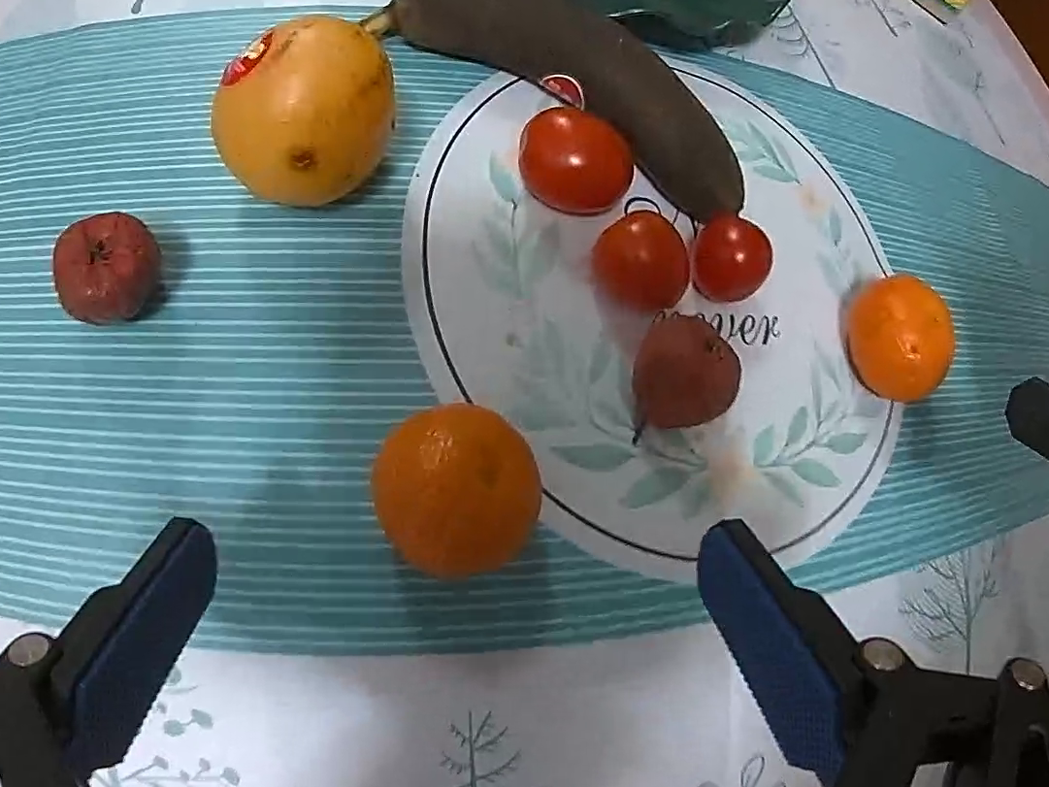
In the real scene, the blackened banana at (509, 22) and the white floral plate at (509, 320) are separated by 10.5 centimetres, point to point.
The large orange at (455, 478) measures 3.7 centimetres across.
